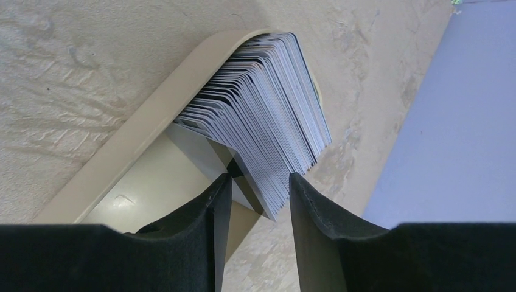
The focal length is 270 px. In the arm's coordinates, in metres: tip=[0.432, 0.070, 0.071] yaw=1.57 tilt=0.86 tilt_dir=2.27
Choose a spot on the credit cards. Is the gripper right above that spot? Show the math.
Credit cards: pixel (268, 103)
Where the gripper would land: (259, 177)
Gap right in the picture ≈ 0.006 m
Gap up in the picture ≈ 0.041 m
Picture right, in the arm's axes = (cos(yaw), sin(yaw)) = (cos(1.57), sin(1.57)) = (0.001, 1.000)
Picture up, in the arm's axes = (-sin(yaw), cos(yaw)) = (-1.000, 0.001)
Move = gap right · picture right + gap up · picture up = 0.006 · (0.001, 1.000) + 0.041 · (-1.000, 0.001) = (-0.041, 0.006) m
Goal = tip + move = (0.432, 0.070) + (-0.041, 0.006) = (0.391, 0.076) m
Distance to move = √((-0.041)² + 0.006²) = 0.041 m
Lined up (within 0.02 m)? 0.041 ≥ 0.02, so no
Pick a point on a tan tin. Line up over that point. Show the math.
Tan tin: pixel (116, 160)
Where the gripper would land: (259, 177)
Gap right in the picture ≈ -0.064 m
Gap up in the picture ≈ 0.021 m
Picture right, in the arm's axes = (cos(yaw), sin(yaw)) = (cos(1.57), sin(1.57)) = (0.001, 1.000)
Picture up, in the arm's axes = (-sin(yaw), cos(yaw)) = (-1.000, 0.001)
Move = gap right · picture right + gap up · picture up = -0.064 · (0.001, 1.000) + 0.021 · (-1.000, 0.001) = (-0.021, -0.064) m
Goal = tip + move = (0.432, 0.070) + (-0.021, -0.064) = (0.411, 0.006) m
Distance to move = √((-0.021)² + (-0.064)²) = 0.067 m
Lined up before moving (within 0.02 m)? 0.067 ≥ 0.02, so no
